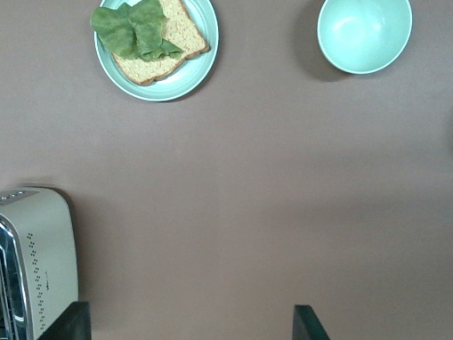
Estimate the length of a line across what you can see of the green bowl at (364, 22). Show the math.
Real span ≈ 13.3 cm
Opposite edges: (317, 25), (411, 25)
Apparent span = 411 - 317 = 94 px
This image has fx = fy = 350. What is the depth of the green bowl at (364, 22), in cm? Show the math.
Distance = focal length · real span / apparent span = 350 · 13.3 / 94 = 49.5 cm
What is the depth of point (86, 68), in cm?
58.2
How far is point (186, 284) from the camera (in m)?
0.65
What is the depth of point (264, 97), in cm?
57.7
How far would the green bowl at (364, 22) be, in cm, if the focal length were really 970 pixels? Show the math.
Distance = focal length · real span / apparent span = 970 · 13.3 / 94 = 137.2 cm
